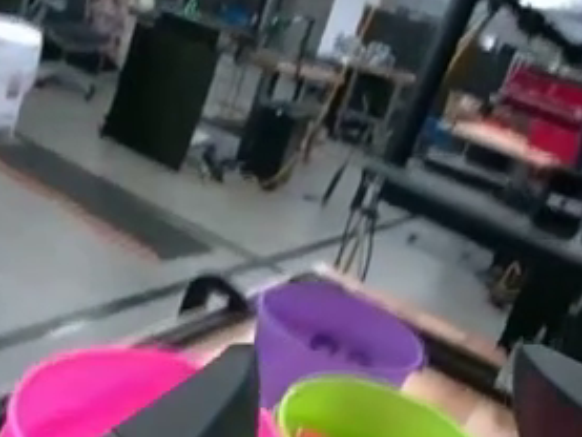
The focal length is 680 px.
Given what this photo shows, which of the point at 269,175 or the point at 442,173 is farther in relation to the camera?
the point at 269,175

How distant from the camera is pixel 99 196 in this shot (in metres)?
3.70

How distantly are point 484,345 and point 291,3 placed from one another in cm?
459.2

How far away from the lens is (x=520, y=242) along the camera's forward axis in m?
1.12

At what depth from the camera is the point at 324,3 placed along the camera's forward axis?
16.826 feet

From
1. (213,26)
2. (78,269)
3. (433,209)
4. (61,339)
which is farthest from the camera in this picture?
(213,26)

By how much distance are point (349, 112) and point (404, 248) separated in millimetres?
1552

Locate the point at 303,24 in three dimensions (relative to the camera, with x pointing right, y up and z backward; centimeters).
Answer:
(10.2, 144.8, -517.5)

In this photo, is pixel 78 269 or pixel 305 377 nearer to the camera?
pixel 305 377

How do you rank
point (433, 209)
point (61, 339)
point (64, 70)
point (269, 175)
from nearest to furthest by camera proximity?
point (433, 209), point (61, 339), point (269, 175), point (64, 70)

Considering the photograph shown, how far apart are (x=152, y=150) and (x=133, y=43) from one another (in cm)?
73.2

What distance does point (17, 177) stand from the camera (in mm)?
3580

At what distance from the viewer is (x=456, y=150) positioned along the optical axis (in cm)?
152.6

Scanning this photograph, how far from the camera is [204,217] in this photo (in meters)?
3.95

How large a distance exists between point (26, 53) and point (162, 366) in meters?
3.95

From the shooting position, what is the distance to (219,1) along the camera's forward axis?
16.084 feet

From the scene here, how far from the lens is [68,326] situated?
2.35 metres

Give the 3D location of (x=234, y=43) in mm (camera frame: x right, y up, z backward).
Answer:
(-422, 1323, -5264)

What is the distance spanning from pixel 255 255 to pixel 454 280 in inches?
52.73

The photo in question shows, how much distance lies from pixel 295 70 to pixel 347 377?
4955 mm

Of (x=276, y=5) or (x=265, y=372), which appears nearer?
(x=265, y=372)

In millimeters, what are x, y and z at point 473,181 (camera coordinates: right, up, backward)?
(368, 73, -1354)

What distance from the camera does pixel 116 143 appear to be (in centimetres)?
483.1
